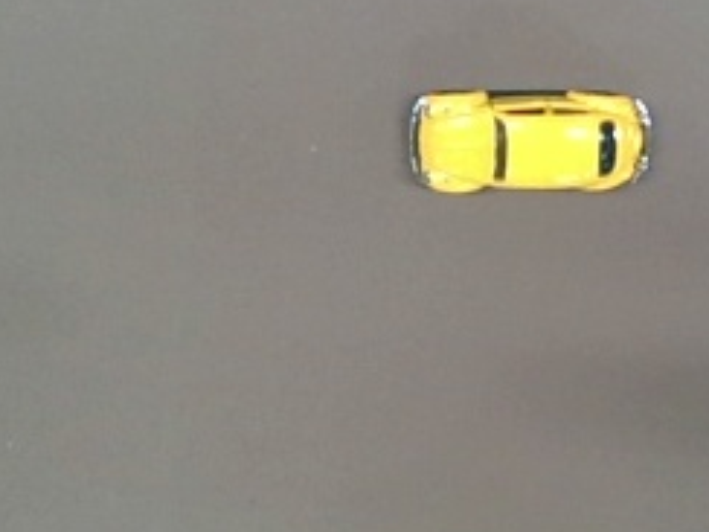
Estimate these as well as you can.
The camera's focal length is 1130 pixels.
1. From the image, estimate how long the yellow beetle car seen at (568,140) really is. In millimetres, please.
~112mm
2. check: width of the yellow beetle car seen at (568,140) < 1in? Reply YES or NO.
NO
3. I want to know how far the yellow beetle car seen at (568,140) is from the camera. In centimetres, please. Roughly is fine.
~51cm
